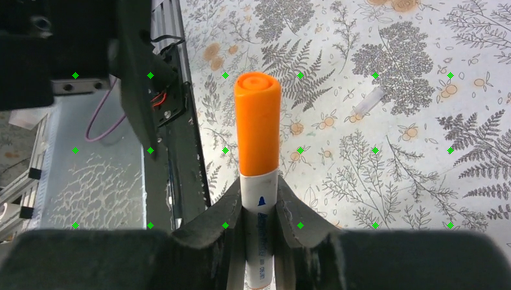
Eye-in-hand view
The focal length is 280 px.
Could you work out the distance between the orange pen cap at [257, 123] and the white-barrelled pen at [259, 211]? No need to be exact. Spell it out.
four centimetres
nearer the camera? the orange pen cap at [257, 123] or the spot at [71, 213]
the orange pen cap at [257, 123]
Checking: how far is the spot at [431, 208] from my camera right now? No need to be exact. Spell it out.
twenty-six centimetres
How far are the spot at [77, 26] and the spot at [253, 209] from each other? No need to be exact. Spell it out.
eighteen centimetres
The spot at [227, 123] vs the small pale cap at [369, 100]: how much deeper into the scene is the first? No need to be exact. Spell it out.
twelve centimetres
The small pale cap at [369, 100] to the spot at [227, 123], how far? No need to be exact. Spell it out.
twenty-one centimetres
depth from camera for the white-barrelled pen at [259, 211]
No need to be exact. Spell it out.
eleven centimetres
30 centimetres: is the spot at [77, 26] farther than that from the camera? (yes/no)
no
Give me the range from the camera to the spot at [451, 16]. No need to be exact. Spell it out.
thirty-two centimetres
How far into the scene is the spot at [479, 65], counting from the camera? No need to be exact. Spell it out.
twenty-eight centimetres
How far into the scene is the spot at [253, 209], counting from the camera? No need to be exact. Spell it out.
eleven centimetres
